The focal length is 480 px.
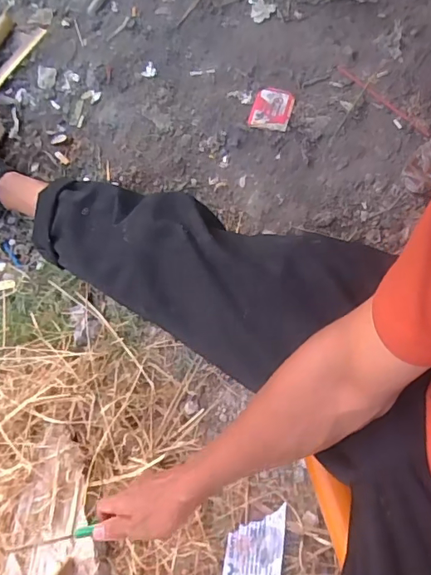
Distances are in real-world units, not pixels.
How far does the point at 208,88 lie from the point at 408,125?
15.98 inches

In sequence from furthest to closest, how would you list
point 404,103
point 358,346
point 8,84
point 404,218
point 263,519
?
1. point 8,84
2. point 404,103
3. point 404,218
4. point 263,519
5. point 358,346

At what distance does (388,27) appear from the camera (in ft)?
3.143

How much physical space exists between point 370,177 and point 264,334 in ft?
1.602

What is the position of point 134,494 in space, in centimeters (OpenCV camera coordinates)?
(-8.5, 22.0, 55.6)

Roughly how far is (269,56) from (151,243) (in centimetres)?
58.7

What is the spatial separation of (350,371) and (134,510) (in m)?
0.307

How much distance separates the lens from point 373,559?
359 millimetres

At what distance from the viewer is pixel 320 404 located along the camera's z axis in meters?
0.396

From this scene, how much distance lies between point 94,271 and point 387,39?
77.0cm

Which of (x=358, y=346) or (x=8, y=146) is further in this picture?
(x=8, y=146)

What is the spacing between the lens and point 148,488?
0.544 m

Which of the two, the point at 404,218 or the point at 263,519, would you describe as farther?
the point at 404,218

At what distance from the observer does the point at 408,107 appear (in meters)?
0.897

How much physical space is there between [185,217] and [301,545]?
0.440 m

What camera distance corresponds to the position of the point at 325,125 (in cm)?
88.4

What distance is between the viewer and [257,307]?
493 mm

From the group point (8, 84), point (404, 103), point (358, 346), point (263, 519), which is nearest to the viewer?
point (358, 346)

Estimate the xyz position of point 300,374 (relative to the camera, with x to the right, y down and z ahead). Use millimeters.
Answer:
(72, 71, 407)

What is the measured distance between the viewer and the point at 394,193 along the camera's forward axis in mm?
830

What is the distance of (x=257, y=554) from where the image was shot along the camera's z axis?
25.24 inches

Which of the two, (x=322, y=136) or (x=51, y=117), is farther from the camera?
(x=51, y=117)

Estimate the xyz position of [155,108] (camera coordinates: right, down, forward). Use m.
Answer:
(-0.116, -0.353, 0.929)
